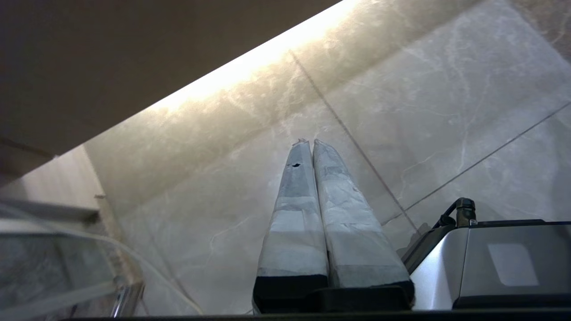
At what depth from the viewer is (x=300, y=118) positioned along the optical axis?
27.10 inches

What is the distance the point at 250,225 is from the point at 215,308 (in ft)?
0.576

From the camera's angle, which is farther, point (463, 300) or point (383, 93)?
point (383, 93)

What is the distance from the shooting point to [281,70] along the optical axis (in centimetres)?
71.9

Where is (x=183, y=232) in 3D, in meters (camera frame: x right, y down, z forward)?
(-0.209, 0.140, 0.615)

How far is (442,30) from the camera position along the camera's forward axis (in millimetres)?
759

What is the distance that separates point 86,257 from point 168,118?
33.8 centimetres

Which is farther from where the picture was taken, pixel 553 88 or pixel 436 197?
pixel 553 88

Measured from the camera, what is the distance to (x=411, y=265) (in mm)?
386

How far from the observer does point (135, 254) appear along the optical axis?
599mm

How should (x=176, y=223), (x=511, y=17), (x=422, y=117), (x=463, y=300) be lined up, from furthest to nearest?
1. (x=511, y=17)
2. (x=422, y=117)
3. (x=176, y=223)
4. (x=463, y=300)

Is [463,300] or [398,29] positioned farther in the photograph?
[398,29]

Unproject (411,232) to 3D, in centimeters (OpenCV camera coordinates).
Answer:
(28.5, 14.4, 63.0)

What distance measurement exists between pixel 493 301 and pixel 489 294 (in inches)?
0.40

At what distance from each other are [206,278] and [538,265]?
544 mm

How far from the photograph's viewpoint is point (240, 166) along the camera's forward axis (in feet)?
2.150

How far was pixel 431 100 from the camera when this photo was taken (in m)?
0.706

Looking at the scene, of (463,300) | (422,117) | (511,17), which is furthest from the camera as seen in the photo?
(511,17)

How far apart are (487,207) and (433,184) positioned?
0.128 m

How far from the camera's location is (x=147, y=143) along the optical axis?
0.665m

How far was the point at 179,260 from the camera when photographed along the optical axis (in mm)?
599

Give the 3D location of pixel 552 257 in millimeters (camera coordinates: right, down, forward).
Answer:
(353, 118, 372)

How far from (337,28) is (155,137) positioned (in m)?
0.536
